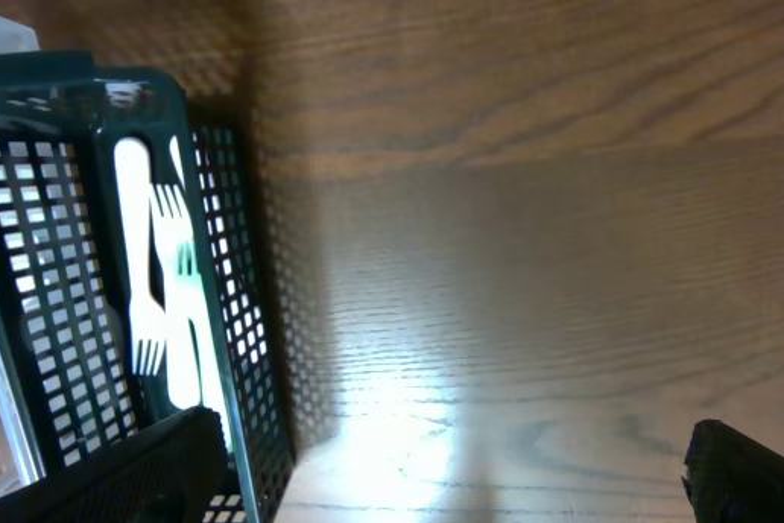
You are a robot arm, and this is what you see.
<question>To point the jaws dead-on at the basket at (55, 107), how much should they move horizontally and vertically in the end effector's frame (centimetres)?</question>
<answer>left by 21.5 cm, up by 4.2 cm</answer>
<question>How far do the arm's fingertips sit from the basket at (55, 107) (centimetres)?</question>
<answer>29.9 cm</answer>
